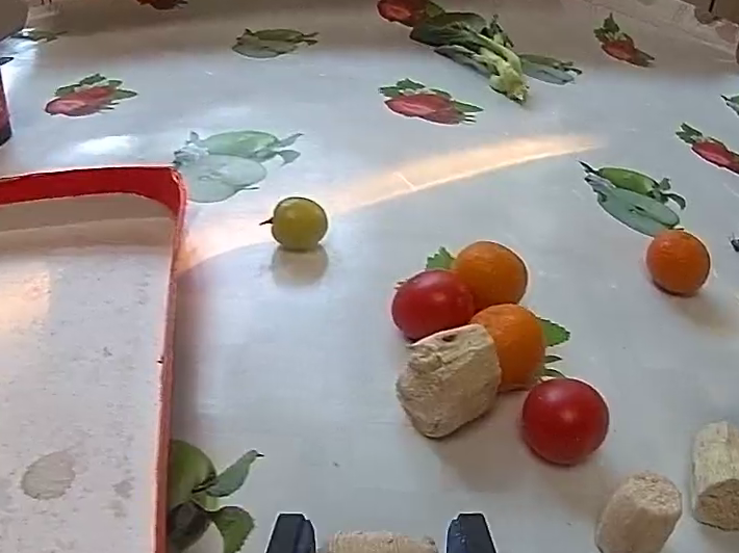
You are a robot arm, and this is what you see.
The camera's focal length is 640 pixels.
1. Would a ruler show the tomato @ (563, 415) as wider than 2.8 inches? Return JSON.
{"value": false}
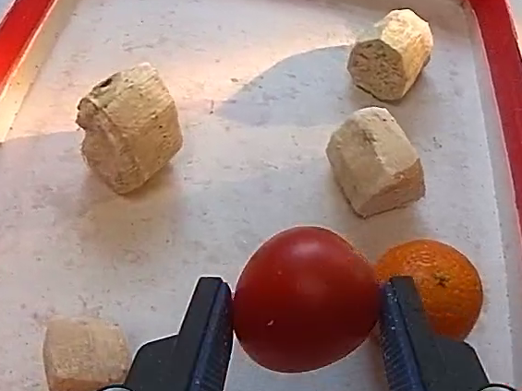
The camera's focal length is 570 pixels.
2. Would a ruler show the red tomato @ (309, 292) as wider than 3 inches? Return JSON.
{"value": false}
